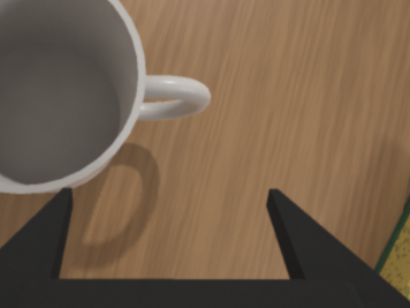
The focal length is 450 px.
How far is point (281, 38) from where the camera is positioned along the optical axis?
301mm

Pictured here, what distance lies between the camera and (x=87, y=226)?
0.854 ft

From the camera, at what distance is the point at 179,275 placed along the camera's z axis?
272 millimetres

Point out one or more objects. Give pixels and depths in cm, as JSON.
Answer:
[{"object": "mug", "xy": [29, 77], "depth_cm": 25.4}]

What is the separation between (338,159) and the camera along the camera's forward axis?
11.97 inches

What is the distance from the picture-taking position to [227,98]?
289 millimetres

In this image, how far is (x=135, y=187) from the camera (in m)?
0.27

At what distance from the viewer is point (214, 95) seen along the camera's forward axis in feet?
0.94
